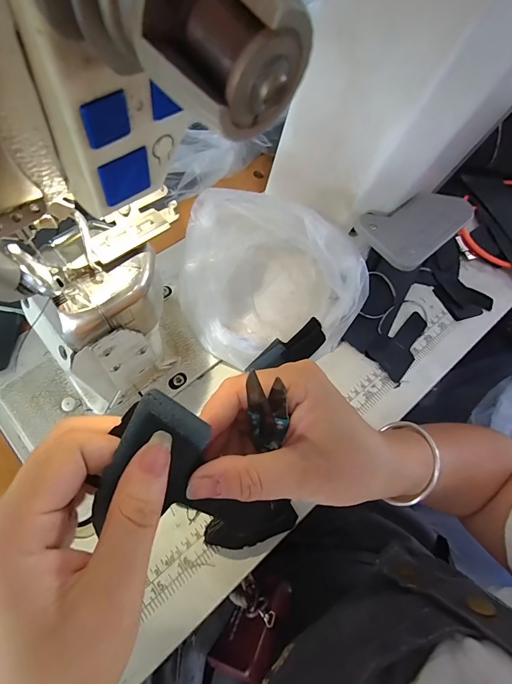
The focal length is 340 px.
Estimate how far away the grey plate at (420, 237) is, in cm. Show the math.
Edge pixels: (385, 260), (461, 198)
Real span ≈ 9.3 cm
Span in pixels = √((461 - 385)² + (260 - 198)²) = 98 px
Distance = focal length · real span / span in pixels = 340 · 9.3 / 98 = 32.3 cm
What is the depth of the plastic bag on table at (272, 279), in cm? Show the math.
Edge pixels: (178, 279), (368, 279)
Real span ≈ 18.6 cm
Span in pixels = 368 - 178 = 190 px
Distance = focal length · real span / span in pixels = 340 · 18.6 / 190 = 33.3 cm
